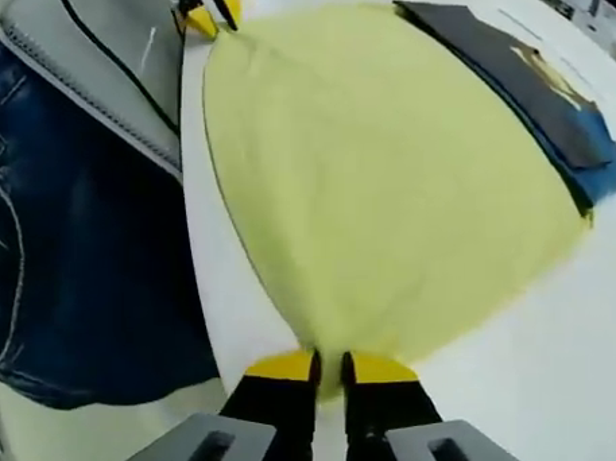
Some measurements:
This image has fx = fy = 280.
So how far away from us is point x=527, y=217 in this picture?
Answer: About 5.5 inches from the camera.
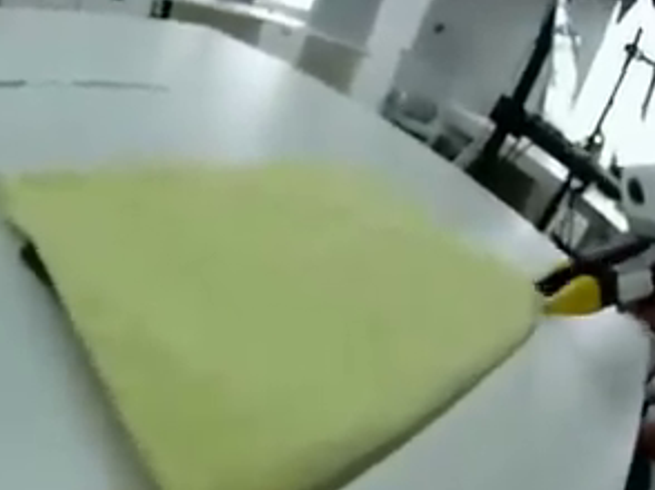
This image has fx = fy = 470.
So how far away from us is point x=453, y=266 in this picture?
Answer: About 14.5 inches from the camera.
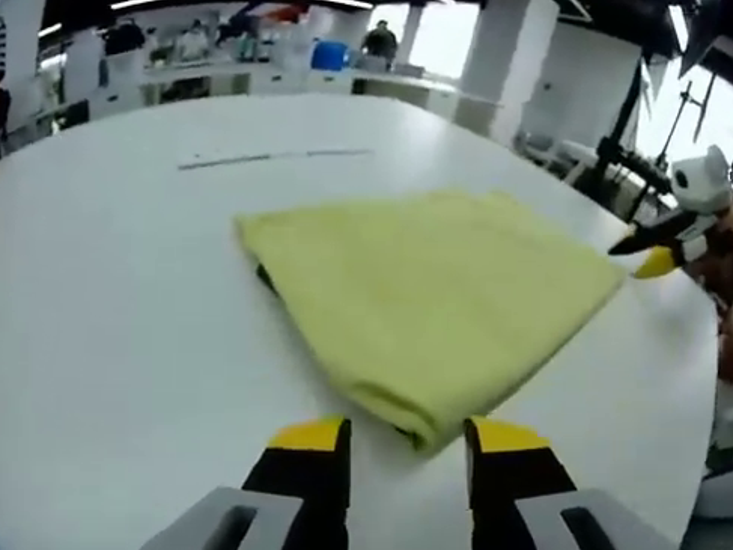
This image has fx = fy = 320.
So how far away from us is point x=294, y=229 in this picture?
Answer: About 10.1 inches from the camera.
